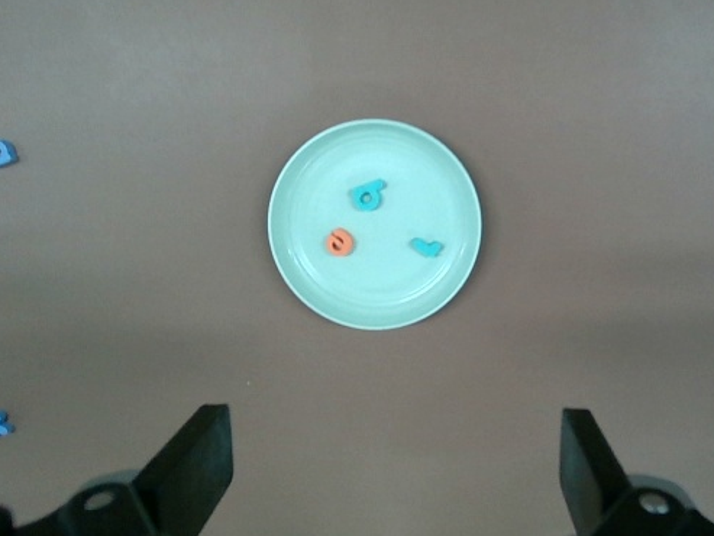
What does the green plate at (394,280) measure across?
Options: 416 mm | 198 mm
198 mm
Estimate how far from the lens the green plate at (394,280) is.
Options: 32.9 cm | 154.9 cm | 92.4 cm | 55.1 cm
55.1 cm
